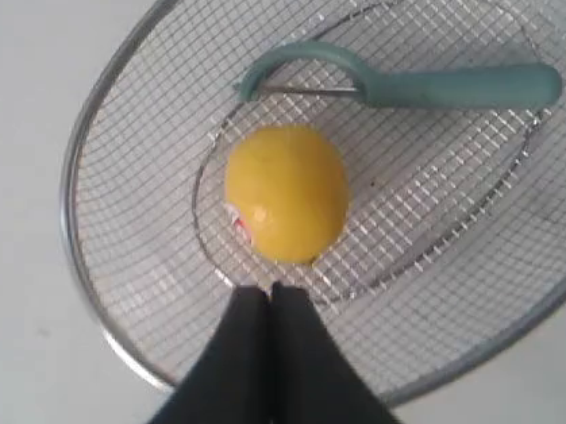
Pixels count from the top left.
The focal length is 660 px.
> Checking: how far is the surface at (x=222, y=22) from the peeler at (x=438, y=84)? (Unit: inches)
The estimated distance from the peeler at (x=438, y=84) to the surface at (x=222, y=22) is 4.4 inches.
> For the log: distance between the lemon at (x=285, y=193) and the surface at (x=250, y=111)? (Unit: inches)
The straight-line distance between the lemon at (x=285, y=193) and the surface at (x=250, y=111) is 2.9 inches.
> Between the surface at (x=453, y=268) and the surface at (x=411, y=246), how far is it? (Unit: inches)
The surface at (x=411, y=246) and the surface at (x=453, y=268) sit about 0.9 inches from each other.
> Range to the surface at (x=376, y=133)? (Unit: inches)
In this image, the depth of the surface at (x=376, y=133) is roughly 13.8 inches.
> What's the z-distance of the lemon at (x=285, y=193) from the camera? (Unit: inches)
From the viewpoint of this photo, the lemon at (x=285, y=193) is 11.5 inches away.
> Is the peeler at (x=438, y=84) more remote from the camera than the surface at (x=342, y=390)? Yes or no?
Yes
